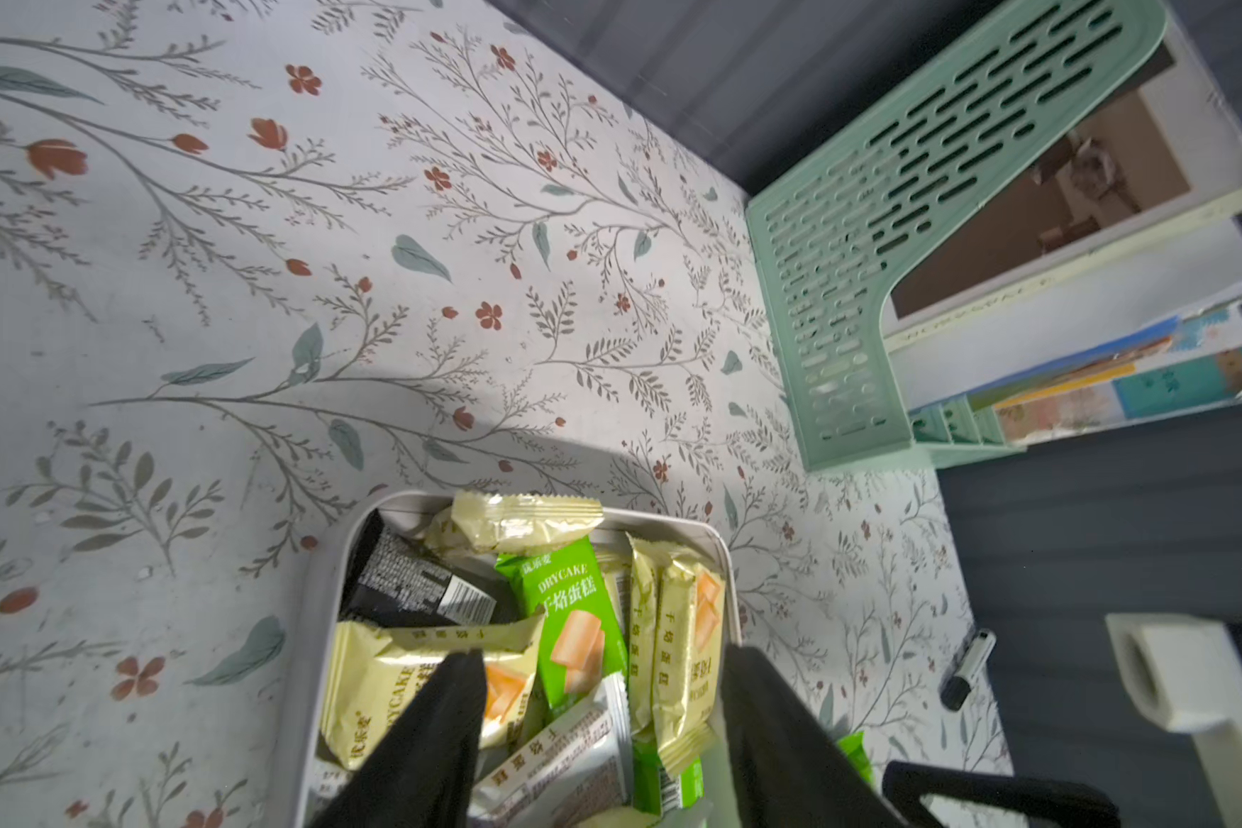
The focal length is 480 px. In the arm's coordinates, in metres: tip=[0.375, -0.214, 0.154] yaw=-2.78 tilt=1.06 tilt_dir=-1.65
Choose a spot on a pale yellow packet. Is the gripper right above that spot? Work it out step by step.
Pale yellow packet: at (389, 677)
Going straight down, the gripper lands at: (425, 660)
Offset right in the picture: about -0.010 m
Offset up in the picture: about -0.005 m
Picture right, in the arm's axes = (cos(yaw), sin(yaw)) = (cos(-2.78), sin(-2.78)) = (-0.935, -0.354)
Picture up, in the arm's axes = (-sin(yaw), cos(yaw)) = (0.354, -0.935)
Move = offset right * picture right + offset up * picture up = -0.010 * (-0.935, -0.354) + (-0.005) * (0.354, -0.935) = (0.008, 0.008) m
Goal = tip + move = (0.375, -0.214) + (0.008, 0.008) = (0.383, -0.206) m
Distance to move = sqrt(0.008^2 + 0.008^2) = 0.011 m
Lined up (within 0.02 m)? 0.011 < 0.02, so yes
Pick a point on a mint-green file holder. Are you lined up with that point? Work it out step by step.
Mint-green file holder: at (830, 272)
Going straight down, the gripper lands at: (425, 660)
Offset right in the picture: about 0.297 m
Offset up in the picture: about 0.278 m
Picture right, in the arm's axes = (cos(yaw), sin(yaw)) = (cos(-2.78), sin(-2.78)) = (-0.935, -0.354)
Picture up, in the arm's axes = (-sin(yaw), cos(yaw)) = (0.354, -0.935)
Move = offset right * picture right + offset up * picture up = 0.297 * (-0.935, -0.354) + 0.278 * (0.354, -0.935) = (-0.179, -0.365) m
Goal = tip + move = (0.375, -0.214) + (-0.179, -0.365) = (0.196, -0.579) m
Distance to move = sqrt((-0.179)^2 + (-0.365)^2) = 0.407 m
Lined up (within 0.02 m)? 0.407 >= 0.02, so no
